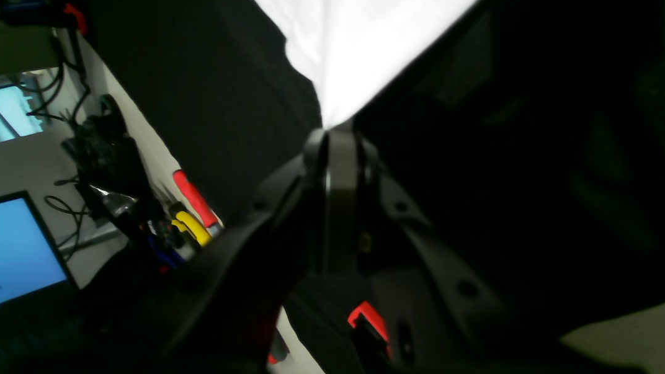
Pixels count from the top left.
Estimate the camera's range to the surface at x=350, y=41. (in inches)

Depth: 6.5 in.

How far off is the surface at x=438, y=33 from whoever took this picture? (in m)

Its depth is about 0.139 m.

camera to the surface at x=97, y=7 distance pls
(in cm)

Depth: 40.3 cm.

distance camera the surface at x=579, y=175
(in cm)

That's 12.3 cm.

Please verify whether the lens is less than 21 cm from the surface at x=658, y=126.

Yes.

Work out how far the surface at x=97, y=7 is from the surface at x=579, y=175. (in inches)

Somewhere around 20.3 in.

